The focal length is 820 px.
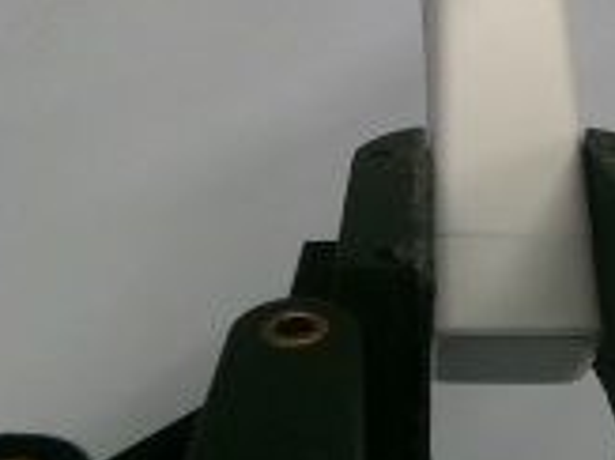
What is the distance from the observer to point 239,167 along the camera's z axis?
0.210 metres

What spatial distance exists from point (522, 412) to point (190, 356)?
0.072 m

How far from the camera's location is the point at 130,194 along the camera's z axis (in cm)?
20.6

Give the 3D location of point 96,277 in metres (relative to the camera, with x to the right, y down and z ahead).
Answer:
(-0.046, 0.010, 0.195)

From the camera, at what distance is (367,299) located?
75 mm

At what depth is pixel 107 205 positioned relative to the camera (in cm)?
20.5

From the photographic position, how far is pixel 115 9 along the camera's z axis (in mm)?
239

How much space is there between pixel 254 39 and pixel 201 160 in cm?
4.3

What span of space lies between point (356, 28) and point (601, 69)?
0.073 metres

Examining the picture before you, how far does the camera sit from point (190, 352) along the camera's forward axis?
185 millimetres

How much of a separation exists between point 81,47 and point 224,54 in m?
0.038

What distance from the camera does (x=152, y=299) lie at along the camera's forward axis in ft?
0.629

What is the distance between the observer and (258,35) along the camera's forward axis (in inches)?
9.17

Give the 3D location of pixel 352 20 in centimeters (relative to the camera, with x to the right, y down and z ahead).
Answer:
(1.3, -6.1, 23.6)

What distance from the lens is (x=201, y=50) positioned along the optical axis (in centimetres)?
23.0

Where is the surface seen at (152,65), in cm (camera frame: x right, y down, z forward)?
(-4.1, -4.5, 22.7)
